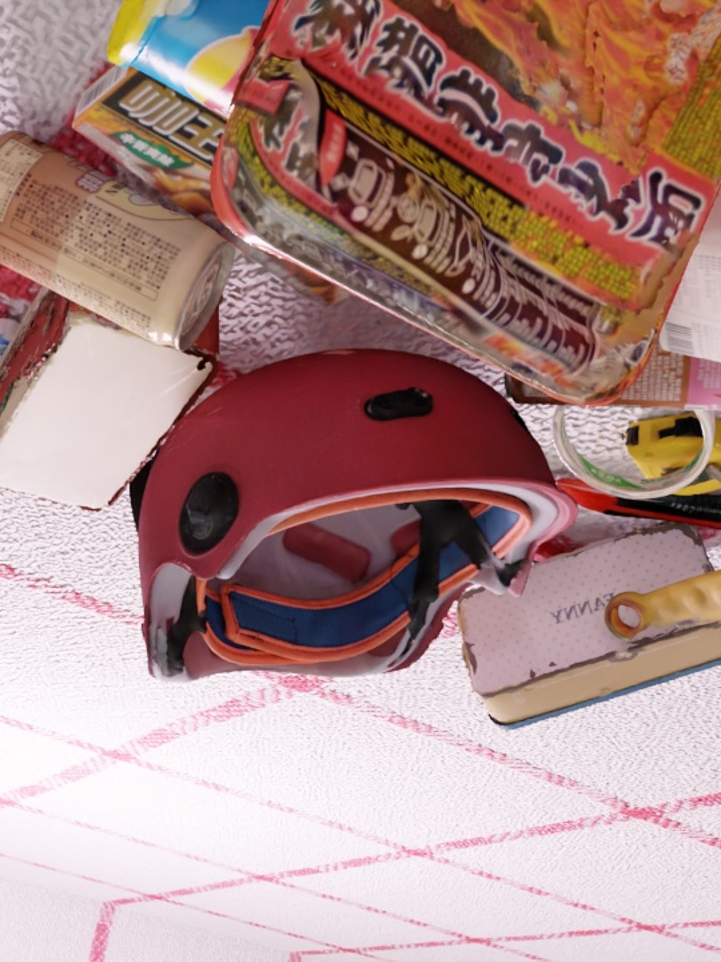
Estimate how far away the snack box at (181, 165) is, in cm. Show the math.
Opposite edges: (75, 106), (341, 291)
Real size ≈ 14.4 cm
Size in pixels = √((341 − 75)² + (291 − 106)²) = 324 px
Focal length ≈ 1230 px
Distance = focal length × real size ÷ size in pixels = 1230 × 14.4 ÷ 324 = 54.7 cm
